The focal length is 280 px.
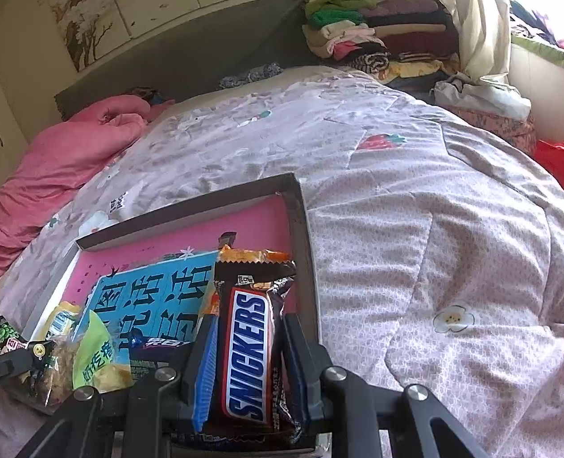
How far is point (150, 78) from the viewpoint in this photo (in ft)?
5.44

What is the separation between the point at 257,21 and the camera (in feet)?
4.97

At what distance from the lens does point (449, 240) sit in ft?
0.60

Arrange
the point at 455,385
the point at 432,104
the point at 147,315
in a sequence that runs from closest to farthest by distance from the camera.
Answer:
the point at 455,385
the point at 147,315
the point at 432,104

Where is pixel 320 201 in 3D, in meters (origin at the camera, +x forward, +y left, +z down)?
(0.269, -0.038, -0.027)

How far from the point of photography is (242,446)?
89 mm

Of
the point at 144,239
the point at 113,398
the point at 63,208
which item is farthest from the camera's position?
the point at 63,208

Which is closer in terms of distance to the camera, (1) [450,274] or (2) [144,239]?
(1) [450,274]

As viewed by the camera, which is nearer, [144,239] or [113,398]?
[113,398]

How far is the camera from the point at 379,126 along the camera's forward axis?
1.317 ft

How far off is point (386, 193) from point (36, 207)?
0.82 metres

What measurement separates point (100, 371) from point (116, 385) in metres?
0.02

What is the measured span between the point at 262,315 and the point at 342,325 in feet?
0.24

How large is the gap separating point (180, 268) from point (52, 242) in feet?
1.26

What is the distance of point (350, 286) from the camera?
0.18 metres

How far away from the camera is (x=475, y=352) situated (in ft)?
0.40

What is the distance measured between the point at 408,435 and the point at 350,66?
5.238 feet

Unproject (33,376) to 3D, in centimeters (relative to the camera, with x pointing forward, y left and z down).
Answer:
(12.3, 19.2, 11.3)

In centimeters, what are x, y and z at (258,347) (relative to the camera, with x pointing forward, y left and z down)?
(10.1, 0.9, 4.7)

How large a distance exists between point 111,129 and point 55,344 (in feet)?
2.72

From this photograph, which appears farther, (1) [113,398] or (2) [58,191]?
(2) [58,191]

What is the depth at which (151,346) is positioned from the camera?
0.12 meters

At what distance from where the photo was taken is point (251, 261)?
14.3cm
